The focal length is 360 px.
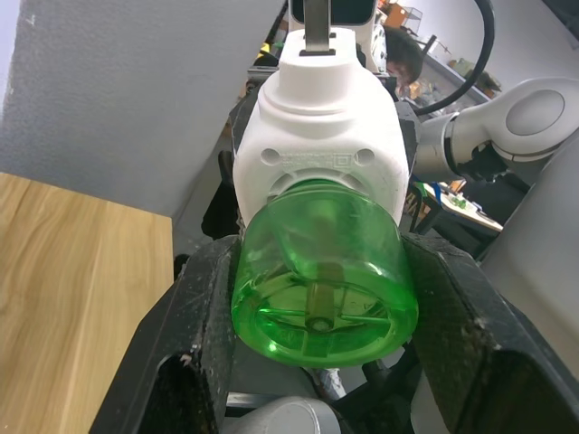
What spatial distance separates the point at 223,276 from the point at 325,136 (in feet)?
0.151

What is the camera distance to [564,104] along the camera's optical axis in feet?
0.911

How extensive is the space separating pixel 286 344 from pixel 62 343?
320 mm

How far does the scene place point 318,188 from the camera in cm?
9.3

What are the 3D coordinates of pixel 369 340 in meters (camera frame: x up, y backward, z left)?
(-0.029, -0.084, -0.019)

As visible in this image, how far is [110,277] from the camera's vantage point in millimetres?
405

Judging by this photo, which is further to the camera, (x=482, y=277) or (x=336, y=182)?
(x=336, y=182)

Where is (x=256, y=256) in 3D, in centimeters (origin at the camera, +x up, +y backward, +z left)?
(-0.9, -8.3, 0.8)

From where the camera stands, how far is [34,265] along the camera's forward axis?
1.219 feet

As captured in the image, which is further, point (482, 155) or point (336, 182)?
point (482, 155)

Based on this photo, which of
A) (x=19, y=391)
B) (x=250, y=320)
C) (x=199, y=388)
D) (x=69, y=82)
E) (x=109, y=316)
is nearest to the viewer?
(x=199, y=388)

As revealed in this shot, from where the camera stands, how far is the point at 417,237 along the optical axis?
9.0 cm

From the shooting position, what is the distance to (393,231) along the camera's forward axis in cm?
9.1

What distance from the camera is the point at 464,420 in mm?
66

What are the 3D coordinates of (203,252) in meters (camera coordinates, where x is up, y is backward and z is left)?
(-0.008, -0.083, 0.020)

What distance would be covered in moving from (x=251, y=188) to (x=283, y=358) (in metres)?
0.049

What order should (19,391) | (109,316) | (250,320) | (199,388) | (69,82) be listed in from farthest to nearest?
(69,82) → (109,316) → (19,391) → (250,320) → (199,388)

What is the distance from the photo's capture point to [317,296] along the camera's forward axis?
0.078 m

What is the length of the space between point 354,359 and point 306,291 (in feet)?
0.079

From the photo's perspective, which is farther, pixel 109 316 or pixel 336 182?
pixel 109 316

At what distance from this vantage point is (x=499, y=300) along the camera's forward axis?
0.064m

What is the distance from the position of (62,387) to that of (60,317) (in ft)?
0.239
